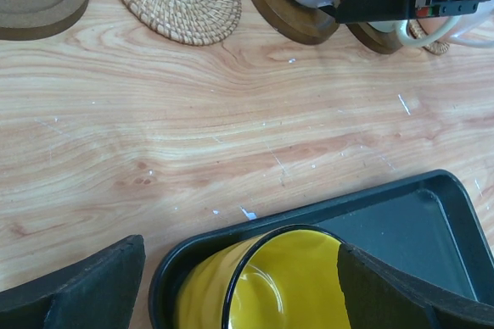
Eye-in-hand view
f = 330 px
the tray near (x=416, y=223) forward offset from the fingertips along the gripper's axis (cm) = 12
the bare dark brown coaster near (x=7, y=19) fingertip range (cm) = 19
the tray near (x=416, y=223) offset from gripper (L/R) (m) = right: 0.17
